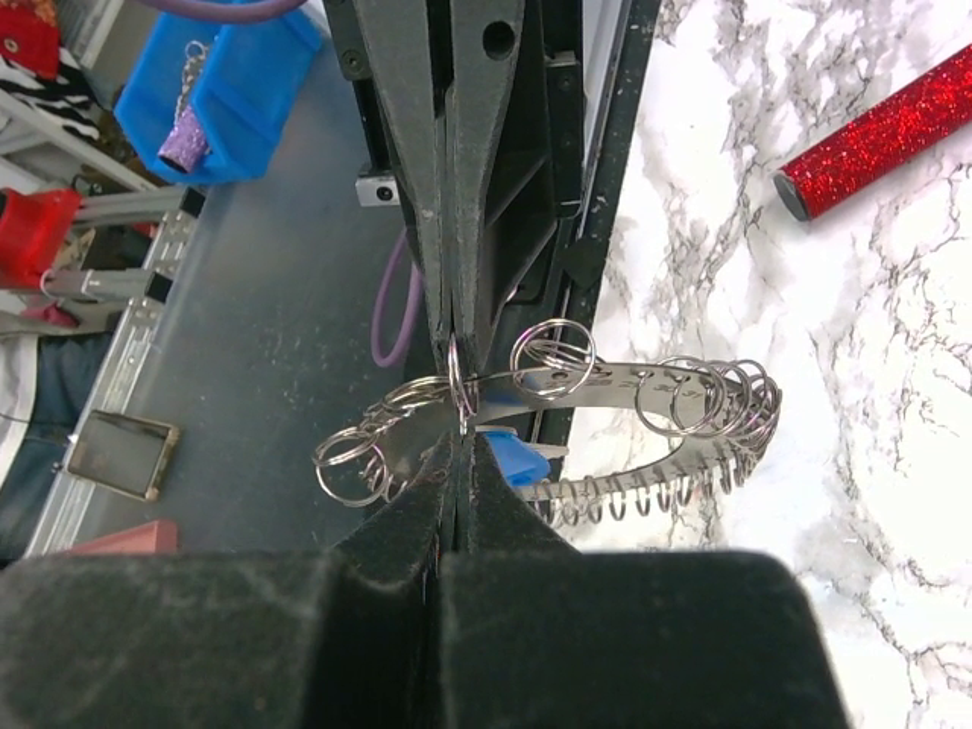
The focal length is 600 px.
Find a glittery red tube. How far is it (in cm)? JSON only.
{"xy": [916, 117], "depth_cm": 34.3}
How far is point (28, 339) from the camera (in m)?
0.920
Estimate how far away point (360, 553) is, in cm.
7.8
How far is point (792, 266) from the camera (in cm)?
38.0
